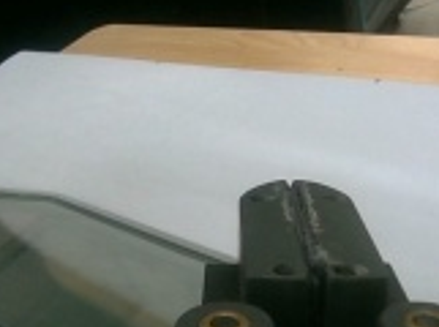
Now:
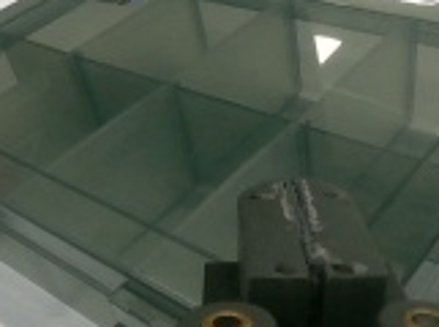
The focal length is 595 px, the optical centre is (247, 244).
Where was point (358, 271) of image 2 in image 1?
on the gripper
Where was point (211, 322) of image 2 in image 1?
on the gripper
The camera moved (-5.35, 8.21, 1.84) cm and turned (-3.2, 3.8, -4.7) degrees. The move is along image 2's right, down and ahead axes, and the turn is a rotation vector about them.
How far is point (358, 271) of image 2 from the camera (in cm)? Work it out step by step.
In image 1: it moves with the camera, so can't triangulate
Estimated depth ≈ 7.8 cm
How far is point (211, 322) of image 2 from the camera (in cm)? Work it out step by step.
In image 1: it moves with the camera, so can't triangulate
Estimated depth ≈ 7.3 cm
